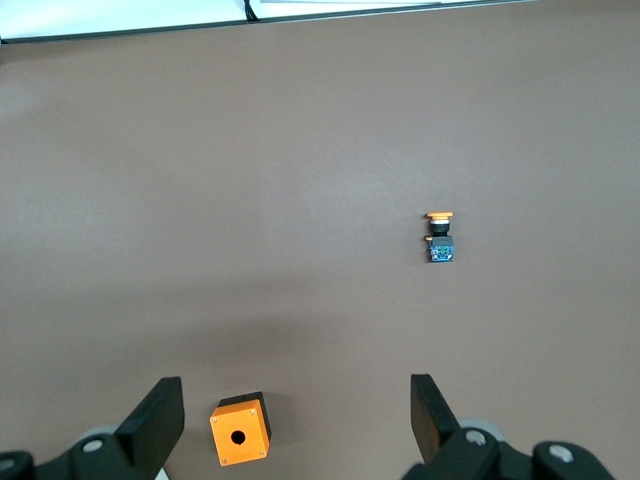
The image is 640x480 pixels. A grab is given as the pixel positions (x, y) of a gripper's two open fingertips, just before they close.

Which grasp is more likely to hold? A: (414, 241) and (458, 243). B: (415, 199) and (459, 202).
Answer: A

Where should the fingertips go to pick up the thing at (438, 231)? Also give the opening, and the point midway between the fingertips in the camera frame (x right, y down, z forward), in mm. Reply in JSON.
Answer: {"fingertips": [[416, 239], [456, 235]], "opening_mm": 65, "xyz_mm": [182, -7, 618]}

